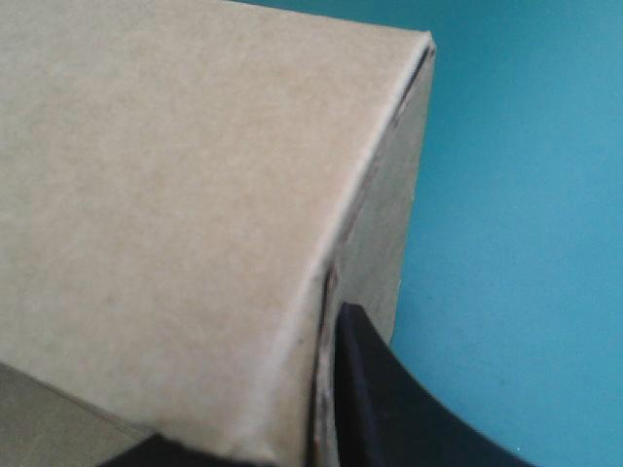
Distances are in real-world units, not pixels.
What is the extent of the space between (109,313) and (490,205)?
9.30 inches

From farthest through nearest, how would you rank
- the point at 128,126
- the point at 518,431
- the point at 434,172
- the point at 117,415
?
the point at 434,172, the point at 518,431, the point at 128,126, the point at 117,415

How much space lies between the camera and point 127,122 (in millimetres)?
106

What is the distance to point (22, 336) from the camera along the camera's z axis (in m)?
0.078

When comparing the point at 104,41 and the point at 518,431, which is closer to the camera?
the point at 104,41

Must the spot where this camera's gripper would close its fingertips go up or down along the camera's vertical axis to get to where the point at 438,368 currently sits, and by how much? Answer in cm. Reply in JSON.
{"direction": "down", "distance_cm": 4.8}

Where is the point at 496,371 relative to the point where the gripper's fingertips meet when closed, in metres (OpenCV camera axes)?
(0.091, 0.048, 0.119)

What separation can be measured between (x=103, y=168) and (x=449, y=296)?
0.672 feet

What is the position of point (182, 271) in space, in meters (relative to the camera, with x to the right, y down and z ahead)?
(-0.022, 0.010, 0.083)

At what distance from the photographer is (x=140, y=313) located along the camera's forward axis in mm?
79

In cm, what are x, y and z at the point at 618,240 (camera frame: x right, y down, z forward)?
(16.1, 1.6, 25.4)

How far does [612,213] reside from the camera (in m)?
0.259

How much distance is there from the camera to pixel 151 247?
86mm

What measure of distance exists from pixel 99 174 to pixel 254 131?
0.032m

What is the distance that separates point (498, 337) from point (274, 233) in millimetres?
199

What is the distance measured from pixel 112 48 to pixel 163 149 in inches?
1.58

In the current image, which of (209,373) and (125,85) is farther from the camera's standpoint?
(125,85)

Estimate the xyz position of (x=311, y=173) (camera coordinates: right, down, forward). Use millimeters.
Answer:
(0, -7, 95)

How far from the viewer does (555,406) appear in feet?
0.758

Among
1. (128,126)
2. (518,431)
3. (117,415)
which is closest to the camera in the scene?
(117,415)

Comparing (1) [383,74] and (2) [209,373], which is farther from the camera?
(1) [383,74]

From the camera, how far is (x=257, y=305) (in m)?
0.079

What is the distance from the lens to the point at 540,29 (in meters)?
0.308

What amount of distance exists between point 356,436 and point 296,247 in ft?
0.103

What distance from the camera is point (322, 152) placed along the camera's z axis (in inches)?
3.85

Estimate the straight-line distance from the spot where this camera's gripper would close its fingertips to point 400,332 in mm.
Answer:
145

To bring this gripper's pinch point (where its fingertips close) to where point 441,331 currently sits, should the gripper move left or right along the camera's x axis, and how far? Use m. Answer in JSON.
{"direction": "right", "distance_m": 0.067}
